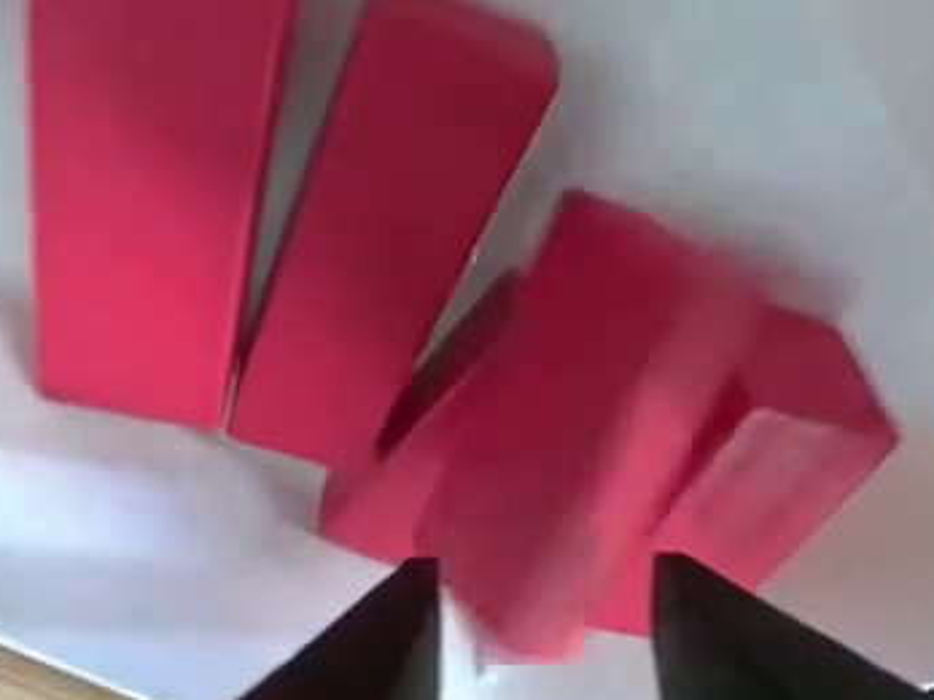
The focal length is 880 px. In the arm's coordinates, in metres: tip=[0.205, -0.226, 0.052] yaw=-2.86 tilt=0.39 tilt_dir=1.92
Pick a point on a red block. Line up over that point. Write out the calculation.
Red block: pixel (160, 25)
Where the gripper would land: (548, 513)
Gap right in the image ≈ -0.046 m
Gap up in the image ≈ 0.055 m
Image right, in the arm's axes = (cos(yaw), sin(yaw)) = (cos(-2.86), sin(-2.86)) = (-0.961, -0.278)
Image up, in the arm's axes = (-sin(yaw), cos(yaw)) = (0.278, -0.961)
Move = gap right · image right + gap up · image up = -0.046 · (-0.961, -0.278) + 0.055 · (0.278, -0.961) = (0.059, -0.040) m
Goal = tip + move = (0.205, -0.226) + (0.059, -0.040) = (0.264, -0.266) m
Length of the move = √(0.059² + (-0.040)²) = 0.071 m
Lined up before moving (within 0.02 m)? 0.071 ≥ 0.02, so no
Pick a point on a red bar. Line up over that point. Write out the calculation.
Red bar: pixel (606, 370)
Where the gripper would land: (548, 513)
Gap right in the image ≈ 0.008 m
Gap up in the image ≈ 0.016 m
Image right, in the arm's axes = (cos(yaw), sin(yaw)) = (cos(-2.86), sin(-2.86)) = (-0.961, -0.278)
Image up, in the arm's axes = (-sin(yaw), cos(yaw)) = (0.278, -0.961)
Move = gap right · image right + gap up · image up = 0.008 · (-0.961, -0.278) + 0.016 · (0.278, -0.961) = (-0.003, -0.018) m
Goal = tip + move = (0.205, -0.226) + (-0.003, -0.018) = (0.202, -0.244) m
Length of the move = √((-0.003)² + (-0.018)²) = 0.018 m
Lined up before moving (within 0.02 m)? 0.018 < 0.02, so yes
